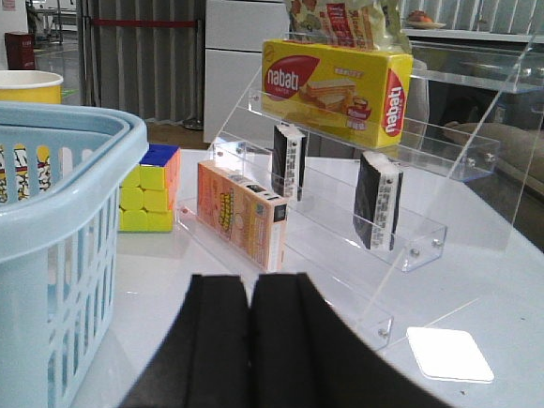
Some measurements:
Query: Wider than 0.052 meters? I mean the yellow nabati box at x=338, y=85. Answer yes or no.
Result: Yes
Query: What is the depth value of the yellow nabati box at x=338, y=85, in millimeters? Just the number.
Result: 487
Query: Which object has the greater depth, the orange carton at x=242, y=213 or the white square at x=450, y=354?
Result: orange carton
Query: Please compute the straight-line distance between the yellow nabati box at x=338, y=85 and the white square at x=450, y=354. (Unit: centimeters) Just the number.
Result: 27.6
